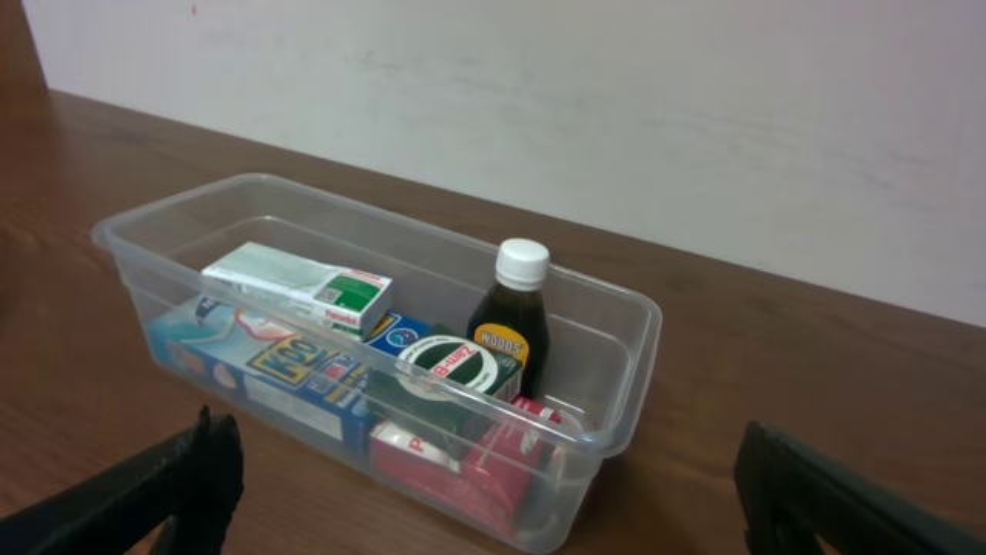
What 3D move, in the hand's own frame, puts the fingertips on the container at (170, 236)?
0.216 m left, 0.044 m down and 0.241 m forward

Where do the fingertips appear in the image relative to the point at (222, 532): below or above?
above

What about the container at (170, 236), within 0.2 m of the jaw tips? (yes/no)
no

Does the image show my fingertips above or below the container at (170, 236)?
below

